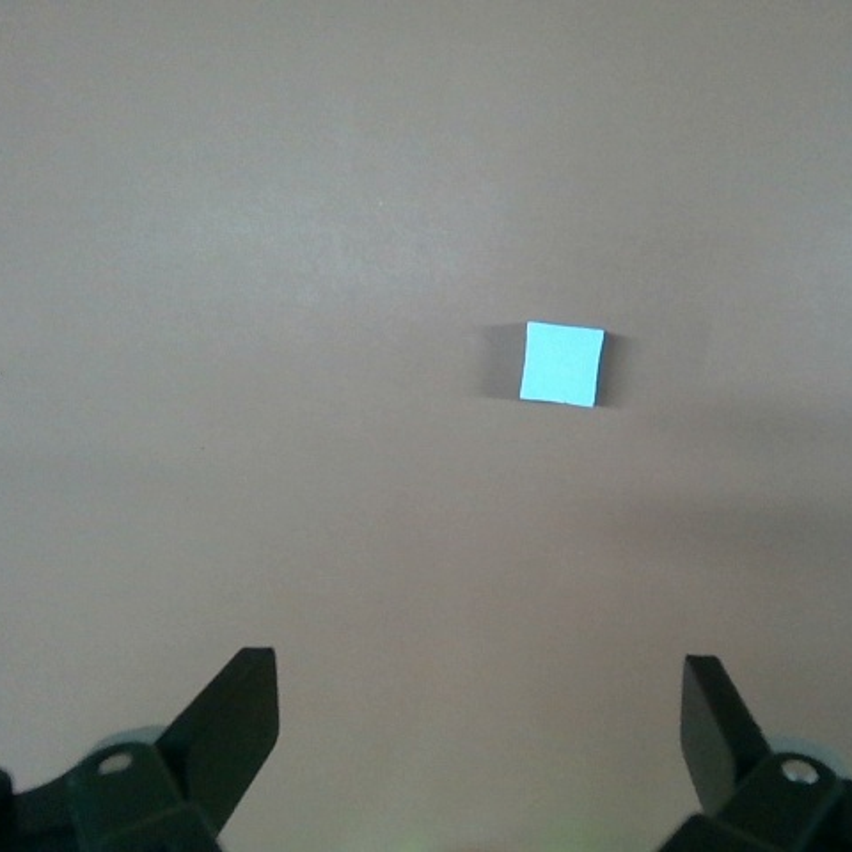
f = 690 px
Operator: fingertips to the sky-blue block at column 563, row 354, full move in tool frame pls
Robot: 1.6 inches right / 3.6 inches up / 15.0 inches forward
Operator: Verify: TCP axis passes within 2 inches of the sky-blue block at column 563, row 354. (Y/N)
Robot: N
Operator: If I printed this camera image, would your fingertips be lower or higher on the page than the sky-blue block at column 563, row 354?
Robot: lower
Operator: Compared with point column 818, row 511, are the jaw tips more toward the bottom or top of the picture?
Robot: bottom
